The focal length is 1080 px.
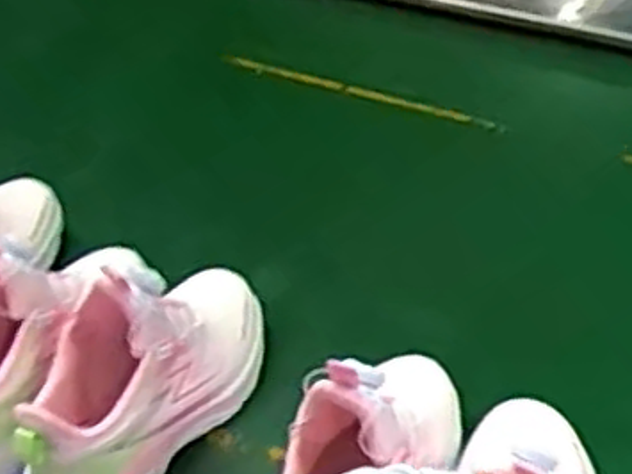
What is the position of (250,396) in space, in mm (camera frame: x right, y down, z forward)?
(-48, 117, 793)

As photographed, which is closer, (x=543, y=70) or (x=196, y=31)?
(x=543, y=70)

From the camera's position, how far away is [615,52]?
3.751 ft

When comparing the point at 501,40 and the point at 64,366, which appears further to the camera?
the point at 501,40

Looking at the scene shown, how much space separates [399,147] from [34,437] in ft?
2.793

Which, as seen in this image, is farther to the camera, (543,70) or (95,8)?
(95,8)

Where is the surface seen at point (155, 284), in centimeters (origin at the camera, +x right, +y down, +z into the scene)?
(-10.7, 3.2, 71.9)

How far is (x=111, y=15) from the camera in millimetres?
1465

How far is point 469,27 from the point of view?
1.245 meters

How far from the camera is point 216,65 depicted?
1.393m

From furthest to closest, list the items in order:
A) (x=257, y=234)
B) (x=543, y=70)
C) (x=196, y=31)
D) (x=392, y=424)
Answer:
(x=257, y=234), (x=196, y=31), (x=543, y=70), (x=392, y=424)

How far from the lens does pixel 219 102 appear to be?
55.83 inches

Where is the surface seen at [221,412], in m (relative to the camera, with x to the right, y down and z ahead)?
(-0.067, 0.125, 0.770)

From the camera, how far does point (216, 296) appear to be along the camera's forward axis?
31.52 inches

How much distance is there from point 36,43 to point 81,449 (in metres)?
0.929

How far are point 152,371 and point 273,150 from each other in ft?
2.668

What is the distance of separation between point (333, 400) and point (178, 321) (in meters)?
0.167

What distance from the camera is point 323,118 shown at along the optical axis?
144.3cm

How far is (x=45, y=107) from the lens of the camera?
1450 mm

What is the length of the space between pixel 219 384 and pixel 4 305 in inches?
6.37

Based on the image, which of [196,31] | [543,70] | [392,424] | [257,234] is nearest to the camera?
[392,424]

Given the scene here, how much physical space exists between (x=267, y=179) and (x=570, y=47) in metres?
0.486

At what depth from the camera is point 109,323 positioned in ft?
2.368
